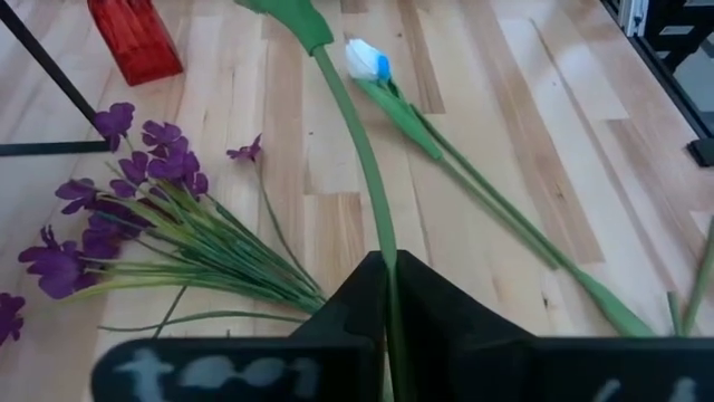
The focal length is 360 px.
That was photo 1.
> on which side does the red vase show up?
Left
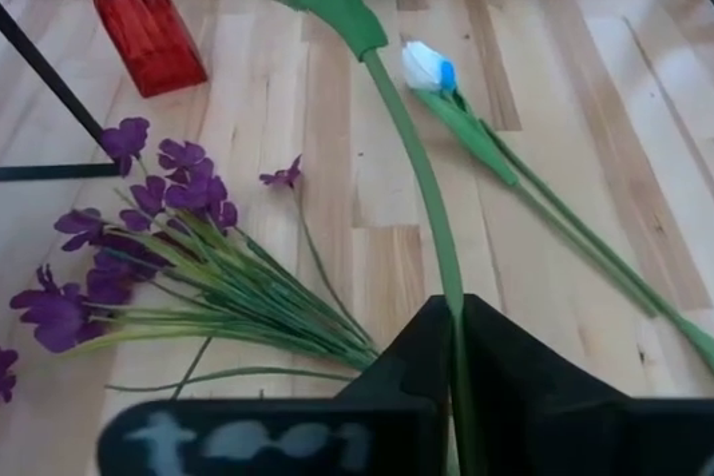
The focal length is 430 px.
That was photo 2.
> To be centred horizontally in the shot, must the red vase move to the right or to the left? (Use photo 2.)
Right
